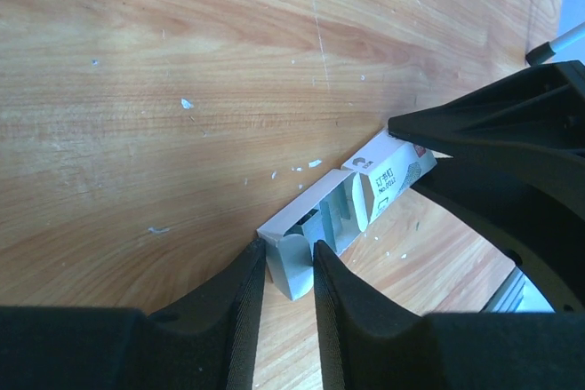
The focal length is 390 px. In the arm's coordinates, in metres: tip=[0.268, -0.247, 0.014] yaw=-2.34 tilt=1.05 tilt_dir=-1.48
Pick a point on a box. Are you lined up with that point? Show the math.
Box: pixel (332, 211)
Where the gripper would land if lowered straight down: (286, 245)
Offset right in the image ≈ 0.026 m
Offset up in the image ≈ 0.010 m
Image right, in the arm's axes = (cos(yaw), sin(yaw)) = (cos(-2.34), sin(-2.34)) = (-0.696, -0.718)
Image up, in the arm's axes = (-sin(yaw), cos(yaw)) = (0.718, -0.696)
Move = offset right × image right + offset up × image up = 0.026 × (-0.696, -0.718) + 0.010 × (0.718, -0.696) = (-0.011, -0.026) m
Goal = tip + move = (0.268, -0.247) + (-0.011, -0.026) = (0.257, -0.273) m
Length of the move = √((-0.011)² + (-0.026)²) = 0.028 m
Lined up (within 0.02 m)? 0.028 ≥ 0.02, so no
